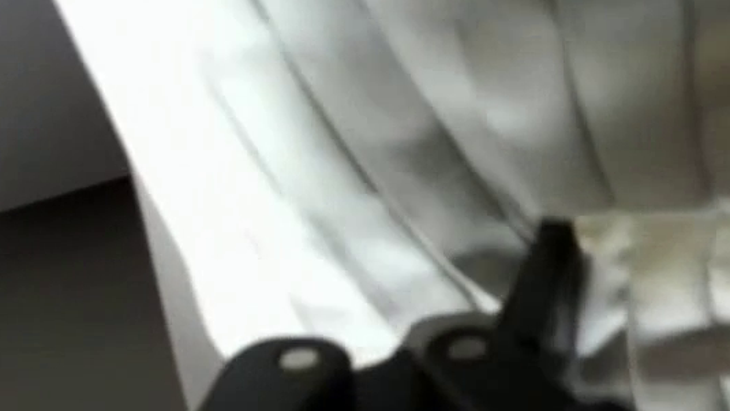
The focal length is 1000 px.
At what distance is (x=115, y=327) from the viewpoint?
47.21 inches

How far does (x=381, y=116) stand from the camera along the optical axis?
15.5 cm

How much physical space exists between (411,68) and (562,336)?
4.5cm

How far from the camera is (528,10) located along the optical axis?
0.443ft

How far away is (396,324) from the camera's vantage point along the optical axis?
0.175 metres

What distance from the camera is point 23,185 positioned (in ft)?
4.644

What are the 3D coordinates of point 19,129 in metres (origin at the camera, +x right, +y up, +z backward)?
(-0.426, 0.098, -1.384)

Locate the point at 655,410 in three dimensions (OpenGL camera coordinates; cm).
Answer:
(4.0, -2.9, -13.5)

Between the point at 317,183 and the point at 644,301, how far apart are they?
6.2cm

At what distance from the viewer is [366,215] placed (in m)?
0.167

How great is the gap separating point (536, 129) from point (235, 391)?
5.4 centimetres

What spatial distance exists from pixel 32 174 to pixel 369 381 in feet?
4.454

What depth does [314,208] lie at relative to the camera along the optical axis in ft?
0.567

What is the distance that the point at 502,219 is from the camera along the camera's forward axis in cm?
15.3

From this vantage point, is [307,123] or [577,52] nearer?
[577,52]

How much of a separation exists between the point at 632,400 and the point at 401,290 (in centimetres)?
4.8

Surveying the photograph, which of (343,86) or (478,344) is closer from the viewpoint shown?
(478,344)

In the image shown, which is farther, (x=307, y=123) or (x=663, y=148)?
(x=307, y=123)

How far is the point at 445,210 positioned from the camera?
0.157 m

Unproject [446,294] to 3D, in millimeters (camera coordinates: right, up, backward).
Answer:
(14, -15, -166)

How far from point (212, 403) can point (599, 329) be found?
5.4cm
